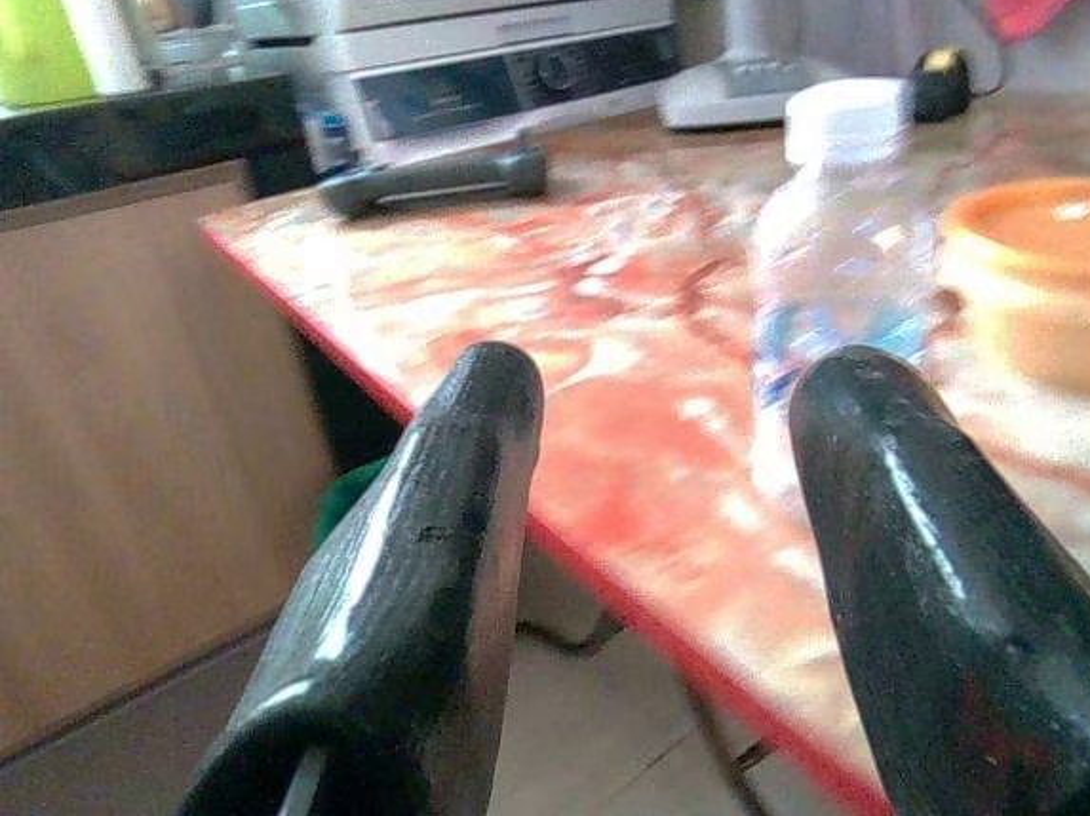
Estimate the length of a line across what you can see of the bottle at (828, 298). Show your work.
Physical span ~ 5.0 cm
Opposite edges: (756, 298), (929, 298)
Apparent span = 929 - 756 = 173 px
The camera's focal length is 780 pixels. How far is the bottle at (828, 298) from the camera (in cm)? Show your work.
Depth = focal length * physical span / apparent span = 780 * 5.0 / 173 = 22.5 cm
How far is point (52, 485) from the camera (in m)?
1.00
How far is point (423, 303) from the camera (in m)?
0.48
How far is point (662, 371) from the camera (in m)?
0.37
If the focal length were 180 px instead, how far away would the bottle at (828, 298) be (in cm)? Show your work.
Depth = focal length * physical span / apparent span = 180 * 5.0 / 173 = 5.2 cm
